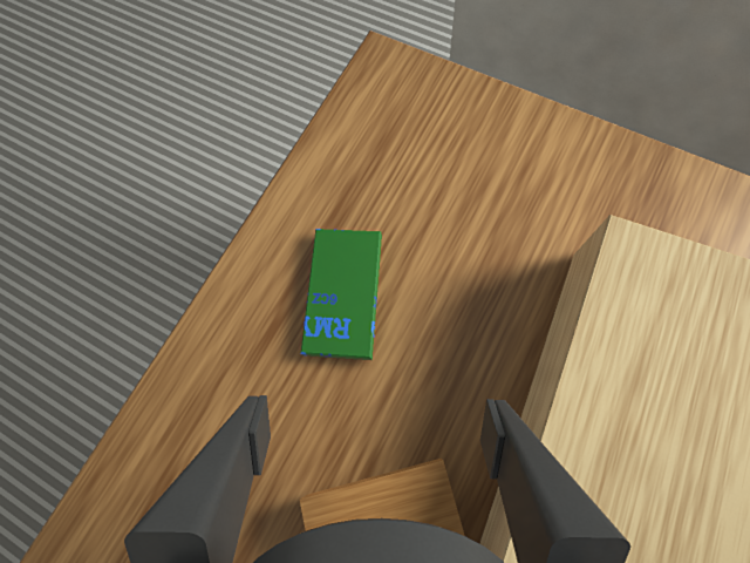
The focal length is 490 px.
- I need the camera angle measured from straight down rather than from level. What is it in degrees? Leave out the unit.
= 18
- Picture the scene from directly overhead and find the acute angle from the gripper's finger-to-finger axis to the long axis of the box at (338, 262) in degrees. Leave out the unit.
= 86
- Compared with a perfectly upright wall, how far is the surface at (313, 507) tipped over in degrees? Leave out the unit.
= 90
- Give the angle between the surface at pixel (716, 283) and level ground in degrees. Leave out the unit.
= 0
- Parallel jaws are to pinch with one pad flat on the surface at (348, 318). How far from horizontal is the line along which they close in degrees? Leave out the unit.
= 90
